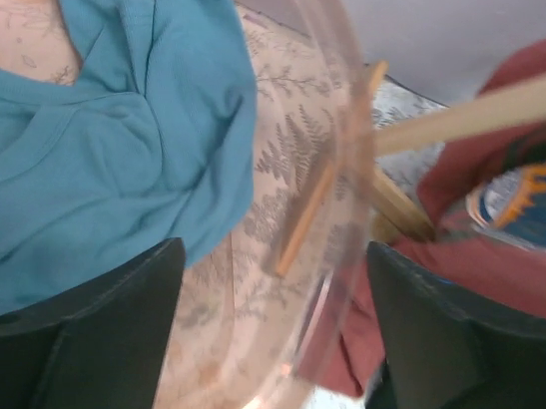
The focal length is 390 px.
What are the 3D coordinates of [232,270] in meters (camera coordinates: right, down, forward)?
(-0.034, 0.056, 0.330)

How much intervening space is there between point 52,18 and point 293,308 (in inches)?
11.76

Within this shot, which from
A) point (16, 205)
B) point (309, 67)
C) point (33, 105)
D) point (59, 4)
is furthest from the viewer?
point (309, 67)

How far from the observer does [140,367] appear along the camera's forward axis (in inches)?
4.18

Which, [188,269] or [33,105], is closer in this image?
[33,105]

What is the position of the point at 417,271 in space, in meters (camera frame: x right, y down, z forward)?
(0.040, 0.019, 0.108)

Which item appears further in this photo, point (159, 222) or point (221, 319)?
point (221, 319)

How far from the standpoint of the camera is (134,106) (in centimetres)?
26.9

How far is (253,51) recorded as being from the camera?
360mm

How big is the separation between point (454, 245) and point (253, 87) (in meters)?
0.201

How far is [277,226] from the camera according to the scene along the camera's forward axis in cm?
35.8

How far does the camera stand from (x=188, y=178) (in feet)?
0.919

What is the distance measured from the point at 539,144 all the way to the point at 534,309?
0.439 feet

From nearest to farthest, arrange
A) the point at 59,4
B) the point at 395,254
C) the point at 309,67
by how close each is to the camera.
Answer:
the point at 395,254, the point at 59,4, the point at 309,67

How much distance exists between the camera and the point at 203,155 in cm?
28.9

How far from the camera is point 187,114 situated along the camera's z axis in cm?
28.4

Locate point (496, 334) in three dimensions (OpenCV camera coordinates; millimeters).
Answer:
(36, 21, 63)

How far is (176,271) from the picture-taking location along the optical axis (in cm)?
14.3

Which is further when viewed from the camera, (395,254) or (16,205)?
(16,205)

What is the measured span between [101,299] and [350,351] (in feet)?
1.091

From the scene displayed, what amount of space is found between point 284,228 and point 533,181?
0.663ft

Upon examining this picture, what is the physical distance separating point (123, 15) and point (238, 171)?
5.18 inches

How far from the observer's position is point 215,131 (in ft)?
0.968
